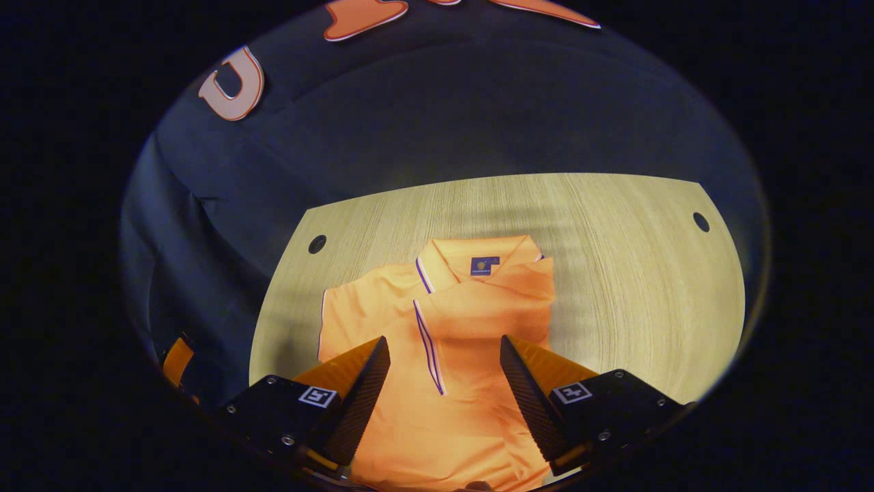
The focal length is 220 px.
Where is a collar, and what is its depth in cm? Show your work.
Location: (447, 255)
Edges: (417, 270), (533, 242)
Apparent size = sqrt((533 - 417)**2 + (270 - 242)**2) = 119 px
Actual size ~ 17.2 cm
Depth = focal length * actual size / apparent size = 220 * 17.2 / 119 = 31.8 cm
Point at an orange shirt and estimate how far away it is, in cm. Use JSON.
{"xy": [453, 309], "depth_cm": 25.8}
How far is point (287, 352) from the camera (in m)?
0.296
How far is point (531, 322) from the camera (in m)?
0.223
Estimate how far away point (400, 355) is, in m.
0.246
